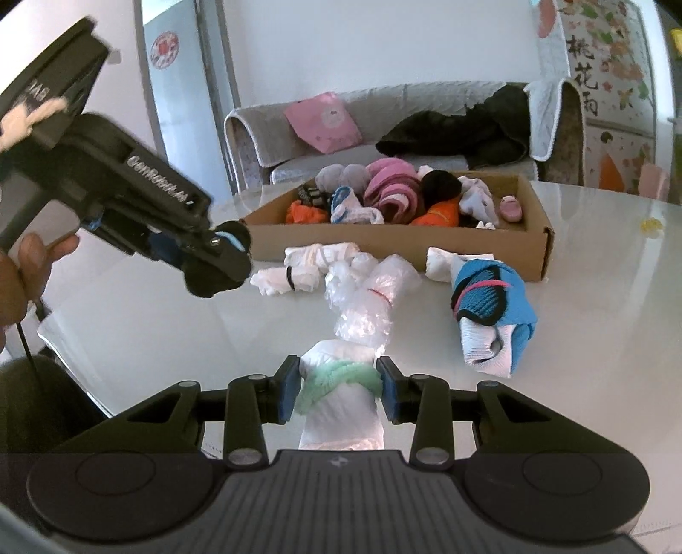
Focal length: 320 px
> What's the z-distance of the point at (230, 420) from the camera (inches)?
About 2.8 inches.
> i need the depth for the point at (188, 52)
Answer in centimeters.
Its depth is about 162.6 centimeters.
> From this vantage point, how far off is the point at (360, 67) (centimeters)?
I'd estimate 155.8 centimeters.
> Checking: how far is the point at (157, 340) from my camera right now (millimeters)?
Roughly 261 millimeters.
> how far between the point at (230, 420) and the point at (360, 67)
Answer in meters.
I'd say 2.027 meters.
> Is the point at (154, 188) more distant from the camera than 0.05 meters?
Yes
